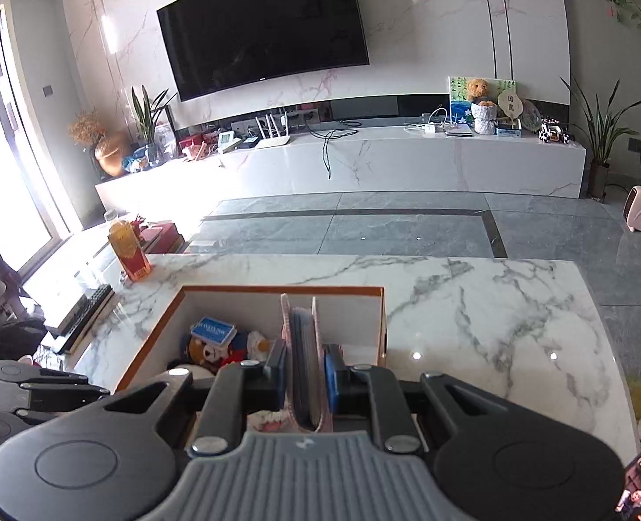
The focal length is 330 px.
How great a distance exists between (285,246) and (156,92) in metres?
1.562

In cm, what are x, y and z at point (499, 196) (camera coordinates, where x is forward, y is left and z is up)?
(154.2, -95.5, 34.6)

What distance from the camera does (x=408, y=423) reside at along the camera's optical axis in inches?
2.49

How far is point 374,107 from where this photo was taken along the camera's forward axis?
177.4 centimetres

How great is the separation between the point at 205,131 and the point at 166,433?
234.2 cm

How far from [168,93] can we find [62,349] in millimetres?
1973

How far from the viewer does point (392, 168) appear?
1668 millimetres

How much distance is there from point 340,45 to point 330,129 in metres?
0.521

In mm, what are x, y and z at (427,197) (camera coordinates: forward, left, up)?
(1642, -562, 332)

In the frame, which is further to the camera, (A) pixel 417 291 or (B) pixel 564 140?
(B) pixel 564 140

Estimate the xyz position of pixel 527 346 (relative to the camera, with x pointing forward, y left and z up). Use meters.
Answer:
(0.400, -0.304, -0.122)

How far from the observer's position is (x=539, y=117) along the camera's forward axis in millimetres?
1409

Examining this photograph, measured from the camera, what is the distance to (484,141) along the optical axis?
56.84 inches

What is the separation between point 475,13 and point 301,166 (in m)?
1.341

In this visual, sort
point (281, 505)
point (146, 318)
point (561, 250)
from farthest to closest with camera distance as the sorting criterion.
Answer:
point (561, 250)
point (146, 318)
point (281, 505)

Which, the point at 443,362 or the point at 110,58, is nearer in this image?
the point at 443,362

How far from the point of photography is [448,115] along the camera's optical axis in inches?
64.78

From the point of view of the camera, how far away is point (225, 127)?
79.24 inches

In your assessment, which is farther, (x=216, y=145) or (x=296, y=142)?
(x=216, y=145)

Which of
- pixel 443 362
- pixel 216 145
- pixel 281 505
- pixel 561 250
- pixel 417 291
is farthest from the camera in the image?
pixel 216 145

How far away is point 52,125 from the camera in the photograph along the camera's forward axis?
185.7cm

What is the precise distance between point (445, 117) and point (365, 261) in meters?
1.458

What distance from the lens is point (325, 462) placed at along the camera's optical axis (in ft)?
0.164
